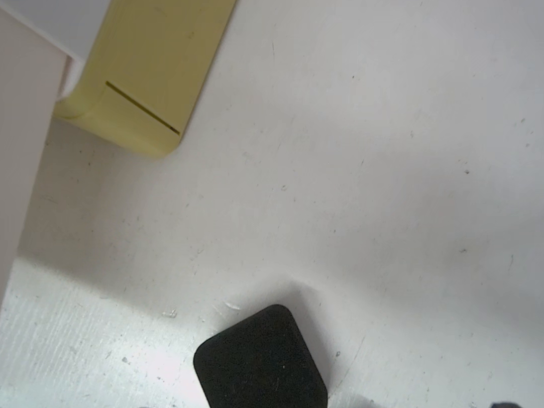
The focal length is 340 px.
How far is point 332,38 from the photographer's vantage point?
20.2 cm

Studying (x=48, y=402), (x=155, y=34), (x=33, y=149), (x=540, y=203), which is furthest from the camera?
(x=48, y=402)

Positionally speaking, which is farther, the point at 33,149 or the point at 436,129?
the point at 436,129

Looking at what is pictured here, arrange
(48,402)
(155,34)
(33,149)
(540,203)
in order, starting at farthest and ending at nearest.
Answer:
(48,402)
(540,203)
(155,34)
(33,149)

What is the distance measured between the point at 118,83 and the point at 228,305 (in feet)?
0.387

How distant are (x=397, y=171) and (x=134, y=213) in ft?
0.515

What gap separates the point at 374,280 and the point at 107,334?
16.0 centimetres

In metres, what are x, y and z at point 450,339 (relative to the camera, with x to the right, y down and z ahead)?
(0.097, 0.068, 0.171)

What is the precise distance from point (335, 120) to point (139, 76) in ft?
0.339

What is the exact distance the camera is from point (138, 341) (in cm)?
20.1

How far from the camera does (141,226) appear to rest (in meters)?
0.209

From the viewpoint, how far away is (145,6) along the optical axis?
0.140m

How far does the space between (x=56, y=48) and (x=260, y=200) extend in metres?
0.112

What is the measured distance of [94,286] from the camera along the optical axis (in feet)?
0.688

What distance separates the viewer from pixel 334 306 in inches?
7.23

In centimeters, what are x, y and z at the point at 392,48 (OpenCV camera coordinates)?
(7.1, -8.3, 19.5)

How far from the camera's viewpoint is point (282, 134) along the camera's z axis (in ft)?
0.658

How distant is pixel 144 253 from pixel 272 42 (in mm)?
140

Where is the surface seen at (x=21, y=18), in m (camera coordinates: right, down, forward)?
(-0.069, -0.048, 0.104)

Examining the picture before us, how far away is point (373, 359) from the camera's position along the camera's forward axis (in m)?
0.176

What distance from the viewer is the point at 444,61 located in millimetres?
189

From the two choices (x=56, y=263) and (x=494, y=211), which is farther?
(x=56, y=263)
